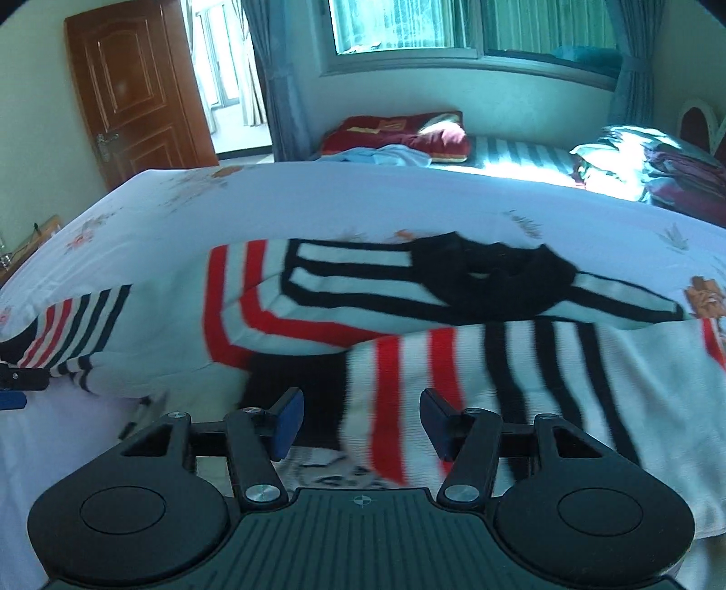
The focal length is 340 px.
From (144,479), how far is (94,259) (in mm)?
527

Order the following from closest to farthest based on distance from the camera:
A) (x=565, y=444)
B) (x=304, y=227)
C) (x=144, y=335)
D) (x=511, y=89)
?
(x=565, y=444) → (x=144, y=335) → (x=304, y=227) → (x=511, y=89)

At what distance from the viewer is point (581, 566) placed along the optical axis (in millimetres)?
33

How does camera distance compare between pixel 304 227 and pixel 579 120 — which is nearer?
pixel 304 227

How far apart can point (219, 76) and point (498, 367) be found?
450.7 cm

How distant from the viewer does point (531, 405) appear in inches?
6.90

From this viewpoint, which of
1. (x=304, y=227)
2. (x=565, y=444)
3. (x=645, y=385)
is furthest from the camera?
(x=304, y=227)

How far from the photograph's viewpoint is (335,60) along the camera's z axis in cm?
151.5

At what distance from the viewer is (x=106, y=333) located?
0.28 m

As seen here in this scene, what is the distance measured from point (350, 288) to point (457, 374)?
0.414 feet

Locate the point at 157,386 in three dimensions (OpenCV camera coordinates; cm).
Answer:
(-15.6, 5.6, 22.0)

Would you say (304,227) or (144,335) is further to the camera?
(304,227)

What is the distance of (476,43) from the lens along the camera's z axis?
1249mm

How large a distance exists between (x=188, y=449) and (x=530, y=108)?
1.89 metres

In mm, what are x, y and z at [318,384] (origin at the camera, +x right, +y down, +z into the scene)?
(-28, 45, 213)

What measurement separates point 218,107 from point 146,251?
408.5cm

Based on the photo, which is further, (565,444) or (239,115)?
(239,115)

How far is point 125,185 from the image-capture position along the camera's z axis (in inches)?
24.30

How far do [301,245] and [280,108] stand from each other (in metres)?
1.72

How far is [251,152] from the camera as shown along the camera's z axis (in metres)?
3.15

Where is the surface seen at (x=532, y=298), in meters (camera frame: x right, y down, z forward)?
(0.138, -0.012, 0.251)

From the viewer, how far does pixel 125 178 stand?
5.608 ft

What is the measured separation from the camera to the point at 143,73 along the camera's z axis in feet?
4.93
